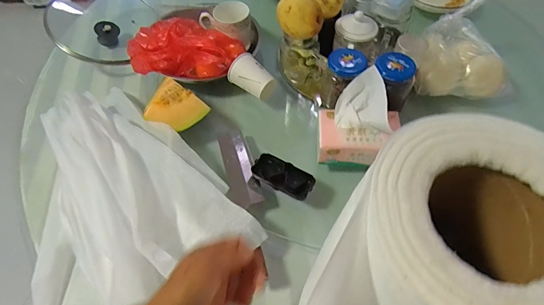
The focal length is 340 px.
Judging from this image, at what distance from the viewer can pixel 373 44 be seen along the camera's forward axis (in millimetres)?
769

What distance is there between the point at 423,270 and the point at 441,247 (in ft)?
0.05

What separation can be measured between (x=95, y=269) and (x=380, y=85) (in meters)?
0.56

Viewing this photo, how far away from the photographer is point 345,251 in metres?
0.18

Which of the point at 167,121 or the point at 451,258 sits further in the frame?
the point at 167,121

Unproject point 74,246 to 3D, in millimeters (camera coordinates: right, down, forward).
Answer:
(-326, 156, 569)

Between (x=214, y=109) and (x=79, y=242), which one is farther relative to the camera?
(x=214, y=109)

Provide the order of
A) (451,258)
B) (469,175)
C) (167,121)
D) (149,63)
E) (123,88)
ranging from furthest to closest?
1. (123,88)
2. (149,63)
3. (167,121)
4. (469,175)
5. (451,258)

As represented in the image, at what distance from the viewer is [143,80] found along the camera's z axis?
798 millimetres

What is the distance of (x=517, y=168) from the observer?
19.7cm

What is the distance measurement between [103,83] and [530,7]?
105.6 centimetres

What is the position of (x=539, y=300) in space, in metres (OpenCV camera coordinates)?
(0.120, 0.067, 0.155)

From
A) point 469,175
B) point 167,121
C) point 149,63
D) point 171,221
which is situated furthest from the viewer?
point 149,63

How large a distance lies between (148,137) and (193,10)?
0.35 metres

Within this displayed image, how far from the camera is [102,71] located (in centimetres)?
82.8

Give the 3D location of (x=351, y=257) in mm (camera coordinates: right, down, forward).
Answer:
(41, 55, 181)

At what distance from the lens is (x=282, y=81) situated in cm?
79.5

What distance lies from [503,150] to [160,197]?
50.2 centimetres

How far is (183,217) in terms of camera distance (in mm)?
567

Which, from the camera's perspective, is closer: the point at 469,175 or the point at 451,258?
the point at 451,258

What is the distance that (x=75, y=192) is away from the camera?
1.918ft

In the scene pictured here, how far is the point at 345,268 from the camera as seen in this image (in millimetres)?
178

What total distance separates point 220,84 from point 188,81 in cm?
8.3
